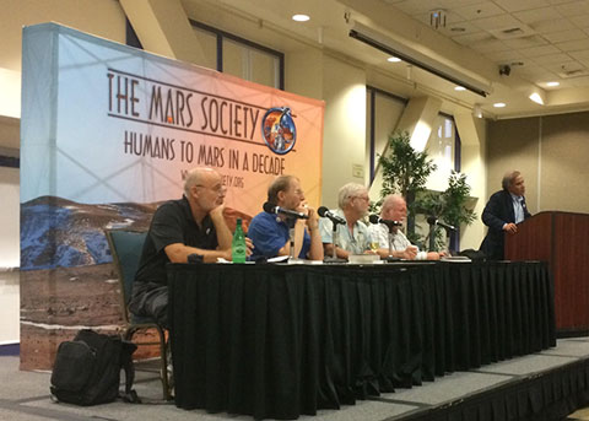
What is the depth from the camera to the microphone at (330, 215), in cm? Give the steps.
Opposite edges: (319, 207), (344, 224)
True size across the line of sight ~ 16.0 cm
Apparent size = sqrt((344 - 319)**2 + (224 - 207)**2) = 30 px
Focal length ~ 710 px
Distance = focal length * true size / apparent size = 710 * 16.0 / 30 = 378.7 cm
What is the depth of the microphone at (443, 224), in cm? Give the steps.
Opposite edges: (426, 219), (457, 229)
True size across the line of sight ~ 19.6 cm
Apparent size = sqrt((457 - 426)**2 + (229 - 219)**2) = 33 px
Distance = focal length * true size / apparent size = 710 * 19.6 / 33 = 421.7 cm
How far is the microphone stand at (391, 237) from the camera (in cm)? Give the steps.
Opposite edges: (391, 221), (396, 258)
True size across the line of sight ~ 22.2 cm
Apparent size = sqrt((396 - 391)**2 + (258 - 221)**2) = 37 px
Distance = focal length * true size / apparent size = 710 * 22.2 / 37 = 426.0 cm
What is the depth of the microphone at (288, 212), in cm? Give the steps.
Opposite edges: (262, 206), (307, 218)
True size across the line of sight ~ 21.7 cm
Apparent size = sqrt((307 - 262)**2 + (218 - 206)**2) = 47 px
Distance = focal length * true size / apparent size = 710 * 21.7 / 47 = 327.8 cm
